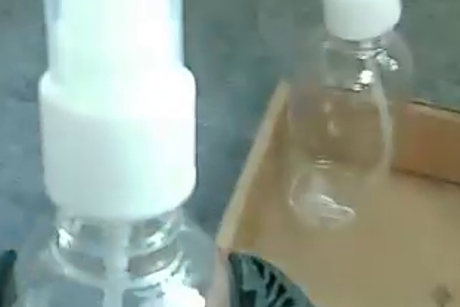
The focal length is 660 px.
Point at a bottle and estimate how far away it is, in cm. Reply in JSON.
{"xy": [351, 83], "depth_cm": 22.8}
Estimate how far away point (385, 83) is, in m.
0.23
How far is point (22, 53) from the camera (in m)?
0.38
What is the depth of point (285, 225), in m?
0.29
